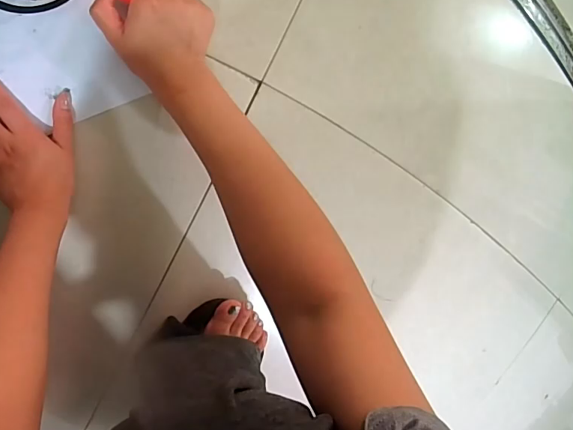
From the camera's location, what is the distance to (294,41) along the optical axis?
0.450m

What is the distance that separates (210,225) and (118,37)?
0.228 metres

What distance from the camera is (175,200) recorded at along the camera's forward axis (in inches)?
18.31

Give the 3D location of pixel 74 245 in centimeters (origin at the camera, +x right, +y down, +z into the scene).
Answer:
(-22.3, 3.0, 44.6)

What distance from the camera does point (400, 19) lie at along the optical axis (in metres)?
0.486

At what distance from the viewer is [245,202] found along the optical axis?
1.165 ft

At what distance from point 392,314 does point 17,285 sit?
1.728ft

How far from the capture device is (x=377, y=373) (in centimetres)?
27.9

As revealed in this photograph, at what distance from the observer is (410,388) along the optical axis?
0.286 meters

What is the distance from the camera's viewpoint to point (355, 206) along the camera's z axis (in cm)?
55.4

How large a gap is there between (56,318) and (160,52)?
33.4 centimetres

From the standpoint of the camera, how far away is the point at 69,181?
38.3 cm

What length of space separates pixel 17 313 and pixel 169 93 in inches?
8.54

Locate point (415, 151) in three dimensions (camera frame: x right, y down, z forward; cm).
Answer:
(16.6, -8.2, 55.9)

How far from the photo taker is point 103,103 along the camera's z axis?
398 mm

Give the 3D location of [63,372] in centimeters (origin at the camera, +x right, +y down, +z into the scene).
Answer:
(-28.5, 20.5, 51.7)
